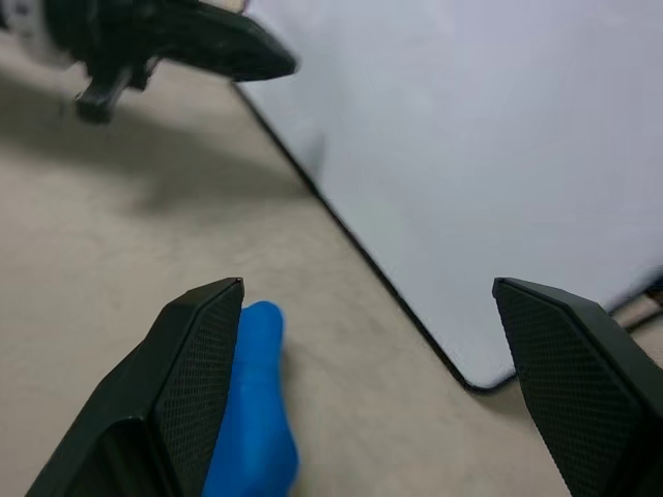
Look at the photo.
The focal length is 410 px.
The real-world distance between the eraser @ <253, 414> and the surface at <439, 309> is approximately 12.5 centimetres.
The distance between the lens and the eraser @ <253, 414> is 13.7 centimetres.
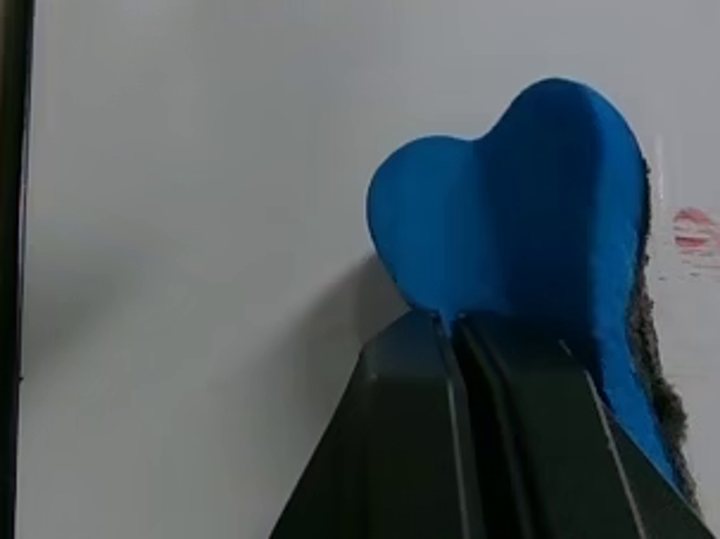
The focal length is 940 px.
The real-world distance between the surface at <597, 445> and the tiny red scribble @ <699, 236> is approximately 6.9 centimetres.
The distance between the lens and the tiny red scribble @ <699, 236> is 13.0 centimetres.
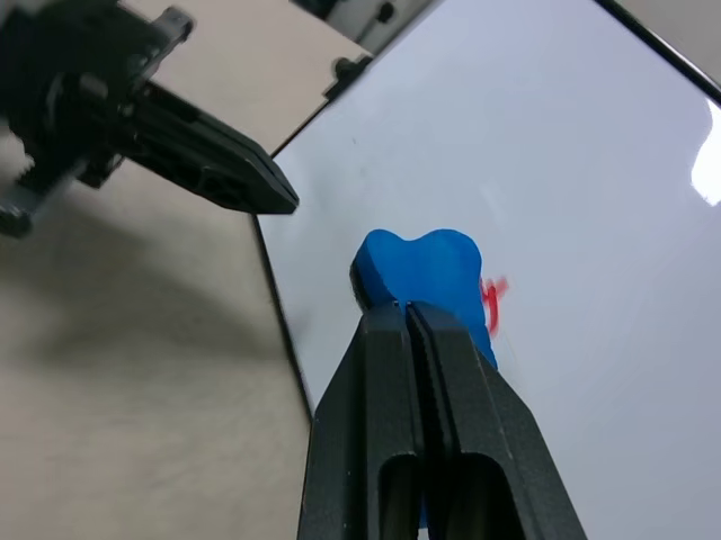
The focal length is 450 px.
The real-world distance between the surface at <542, 56> and the eraser @ <427, 271> is approximately 13.0 centimetres.
The distance between the lens and the eraser @ <427, 271> is 13.0 centimetres.
